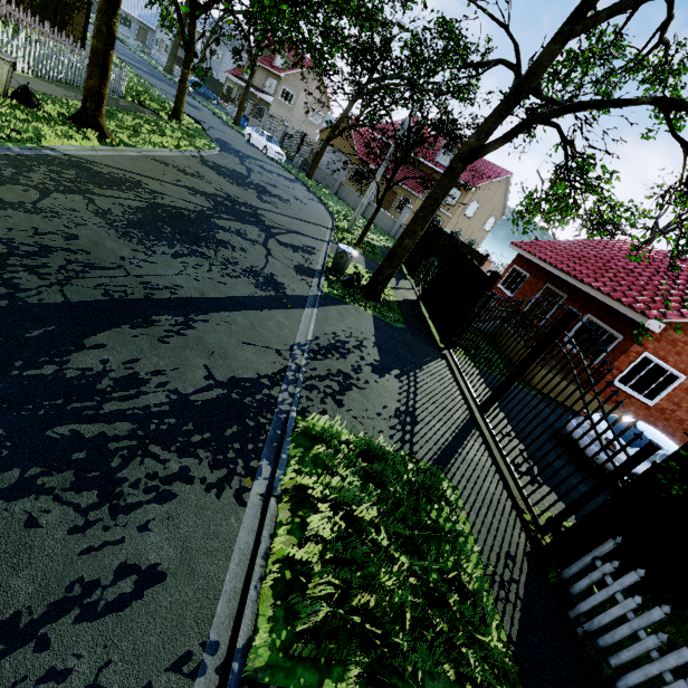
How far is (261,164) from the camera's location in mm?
23461

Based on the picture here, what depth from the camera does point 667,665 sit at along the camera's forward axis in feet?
11.7

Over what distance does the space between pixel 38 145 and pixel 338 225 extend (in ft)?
44.5

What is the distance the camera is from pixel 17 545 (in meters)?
2.54

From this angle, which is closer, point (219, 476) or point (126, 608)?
point (126, 608)

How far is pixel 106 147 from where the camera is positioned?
34.0ft

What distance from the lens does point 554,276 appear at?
53.7 ft

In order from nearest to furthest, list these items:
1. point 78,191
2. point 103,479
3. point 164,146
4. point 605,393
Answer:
point 103,479 < point 78,191 < point 605,393 < point 164,146

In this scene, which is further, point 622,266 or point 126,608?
point 622,266

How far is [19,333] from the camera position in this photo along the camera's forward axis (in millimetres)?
3956

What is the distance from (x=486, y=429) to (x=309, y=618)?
5.89 metres

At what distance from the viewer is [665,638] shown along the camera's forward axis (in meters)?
3.69

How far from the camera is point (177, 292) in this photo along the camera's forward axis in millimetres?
6227

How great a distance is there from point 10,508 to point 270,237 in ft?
33.1

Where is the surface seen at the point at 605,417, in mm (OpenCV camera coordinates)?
(3980, 1112, 5394)

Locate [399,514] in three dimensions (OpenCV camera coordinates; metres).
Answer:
(0.70, 2.15, 4.49)

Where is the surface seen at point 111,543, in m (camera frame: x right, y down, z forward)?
(-1.85, 1.58, 2.83)

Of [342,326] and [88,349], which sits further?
[342,326]

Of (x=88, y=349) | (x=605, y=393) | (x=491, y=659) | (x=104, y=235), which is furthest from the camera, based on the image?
(x=605, y=393)

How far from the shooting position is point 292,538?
364cm

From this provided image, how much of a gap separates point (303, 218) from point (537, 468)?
13.8 m

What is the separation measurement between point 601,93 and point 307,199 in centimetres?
1451

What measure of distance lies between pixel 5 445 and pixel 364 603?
346cm
